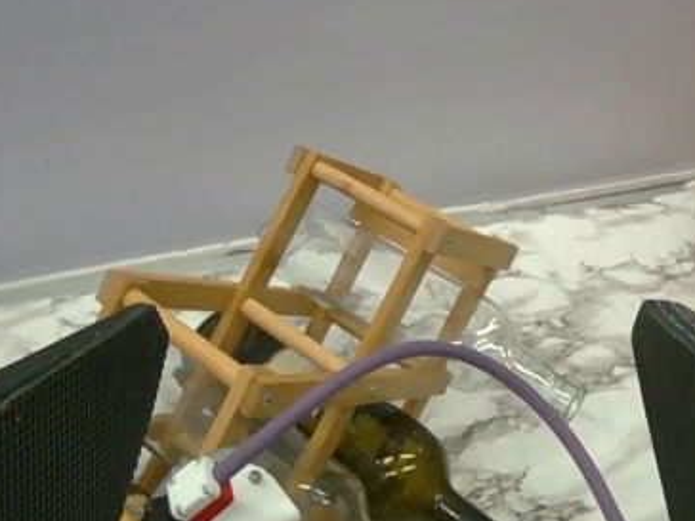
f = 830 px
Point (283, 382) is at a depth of forty-four centimetres.
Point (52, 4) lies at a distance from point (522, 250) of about forty-eight centimetres.
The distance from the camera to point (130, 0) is sixty-seven centimetres.
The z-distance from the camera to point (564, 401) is sixty-nine centimetres.
